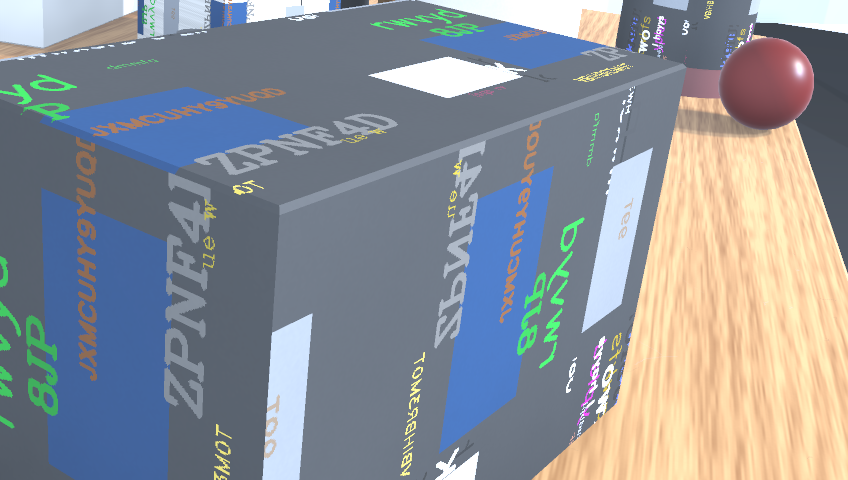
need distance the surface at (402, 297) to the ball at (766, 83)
0.372 m
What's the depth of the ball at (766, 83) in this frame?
0.485 m
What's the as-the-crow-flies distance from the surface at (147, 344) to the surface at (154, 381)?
0.005 m
